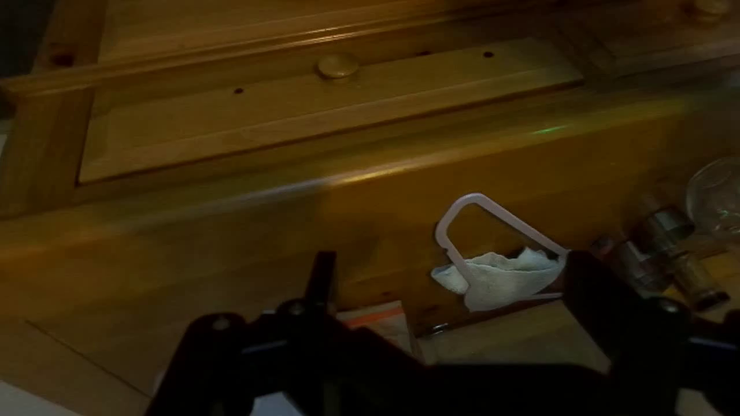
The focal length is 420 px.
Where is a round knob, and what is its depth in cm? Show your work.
Pixel: (337, 65)
Edges: (317, 67), (359, 64)
Apparent size = sqrt((359 - 317)^2 + (67 - 64)^2) = 42 px
Real size ≈ 4.1 cm
Depth = focal length * real size / apparent size = 420 * 4.1 / 42 = 41.0 cm
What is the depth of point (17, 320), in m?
0.349
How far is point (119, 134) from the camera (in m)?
0.365
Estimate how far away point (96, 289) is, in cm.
34.7
